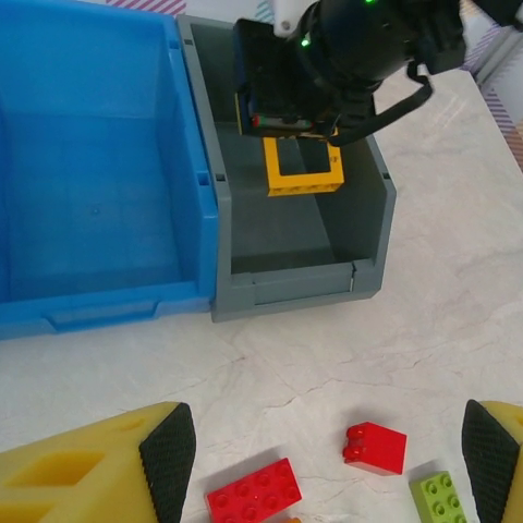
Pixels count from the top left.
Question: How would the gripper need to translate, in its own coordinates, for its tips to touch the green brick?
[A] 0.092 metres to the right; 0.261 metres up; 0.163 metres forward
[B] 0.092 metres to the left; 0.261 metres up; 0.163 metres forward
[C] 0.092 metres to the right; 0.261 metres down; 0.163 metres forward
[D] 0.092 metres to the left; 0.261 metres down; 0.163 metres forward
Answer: C

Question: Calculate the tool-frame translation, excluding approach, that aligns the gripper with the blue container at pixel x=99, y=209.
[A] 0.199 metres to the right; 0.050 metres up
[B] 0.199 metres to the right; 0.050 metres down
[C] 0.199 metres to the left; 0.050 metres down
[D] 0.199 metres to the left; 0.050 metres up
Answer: C

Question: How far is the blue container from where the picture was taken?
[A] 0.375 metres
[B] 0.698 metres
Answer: A

